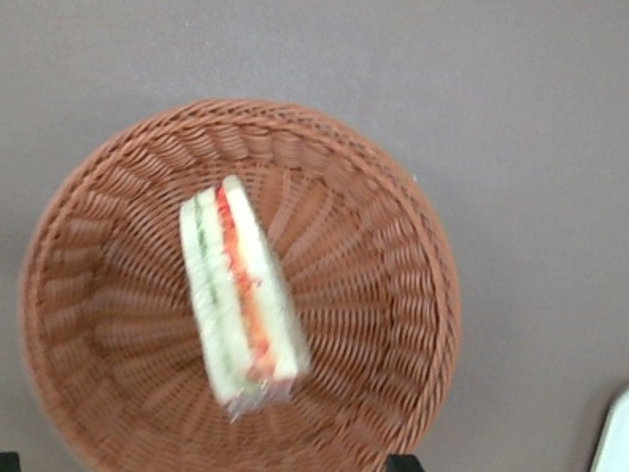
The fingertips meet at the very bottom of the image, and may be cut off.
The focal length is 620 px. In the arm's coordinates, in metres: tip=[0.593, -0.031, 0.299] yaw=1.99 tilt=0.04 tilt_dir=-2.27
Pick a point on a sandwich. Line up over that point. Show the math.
Sandwich: at (242, 294)
Spot straight below the gripper: (237, 316)
Offset right in the picture ≈ 0.003 m
Offset up in the picture ≈ 0.011 m
Picture right, in the arm's axes = (cos(yaw), sin(yaw)) = (cos(1.99), sin(1.99)) = (-0.407, 0.913)
Picture up, in the arm's axes = (-sin(yaw), cos(yaw)) = (-0.913, -0.407)
Move = offset right × picture right + offset up × picture up = 0.003 × (-0.407, 0.913) + 0.011 × (-0.913, -0.407) = (-0.011, -0.002) m
New position = tip + move = (0.593, -0.031) + (-0.011, -0.002) = (0.582, -0.033) m
Distance to move = √((-0.011)² + (-0.002)²) = 0.011 m
Lined up already (within 0.02 m)? 0.011 < 0.02, so yes
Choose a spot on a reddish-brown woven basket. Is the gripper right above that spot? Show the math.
Reddish-brown woven basket: at (75, 401)
Spot straight below the gripper: (237, 316)
Offset right in the picture ≈ -0.118 m
Offset up in the picture ≈ -0.074 m
Picture right, in the arm's axes = (cos(yaw), sin(yaw)) = (cos(1.99), sin(1.99)) = (-0.407, 0.913)
Picture up, in the arm's axes = (-sin(yaw), cos(yaw)) = (-0.913, -0.407)
Move = offset right × picture right + offset up × picture up = -0.118 × (-0.407, 0.913) + (-0.074) × (-0.913, -0.407) = (0.116, -0.078) m
New position = tip + move = (0.593, -0.031) + (0.116, -0.078) = (0.709, -0.109) m
Distance to move = √(0.116² + (-0.078)²) = 0.140 m
Lined up (within 0.02 m)? 0.140 ≥ 0.02, so no
